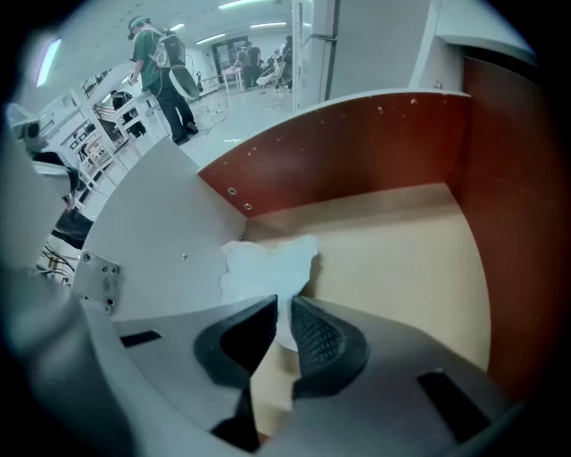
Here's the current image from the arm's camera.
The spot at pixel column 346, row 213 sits 5.2 inches from the camera.
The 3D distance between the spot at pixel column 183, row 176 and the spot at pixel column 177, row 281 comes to 4.3 inches.
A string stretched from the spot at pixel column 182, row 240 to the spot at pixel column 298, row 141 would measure 5.5 inches.
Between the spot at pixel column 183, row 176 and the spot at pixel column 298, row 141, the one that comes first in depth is the spot at pixel column 298, row 141.
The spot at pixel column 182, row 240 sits 4.5 inches from the camera.
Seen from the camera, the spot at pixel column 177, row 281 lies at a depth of 4.0 inches.
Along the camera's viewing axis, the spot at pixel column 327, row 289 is 4.4 inches out.
